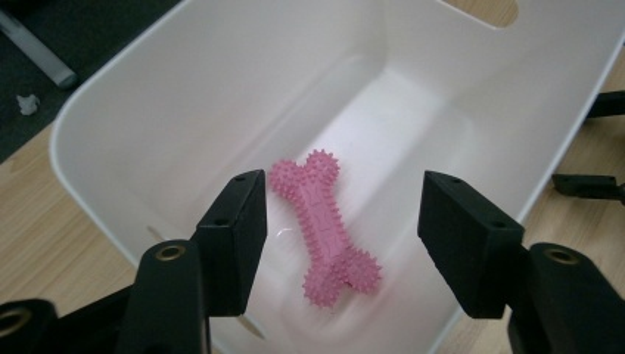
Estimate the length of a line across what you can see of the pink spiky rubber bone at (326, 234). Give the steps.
Physical span ≈ 10.4 cm
Edges: (303, 162), (345, 290)
Apparent span = √((345 - 303)² + (290 - 162)²) = 135 px
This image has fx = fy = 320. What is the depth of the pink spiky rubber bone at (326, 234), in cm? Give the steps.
Distance = focal length × physical span / apparent span = 320 × 10.4 / 135 = 24.7 cm
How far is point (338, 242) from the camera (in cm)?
22.9
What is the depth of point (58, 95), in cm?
113.0
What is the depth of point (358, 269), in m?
0.225
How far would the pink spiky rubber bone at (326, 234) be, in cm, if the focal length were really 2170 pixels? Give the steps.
Distance = focal length × physical span / apparent span = 2170 × 10.4 / 135 = 167.2 cm
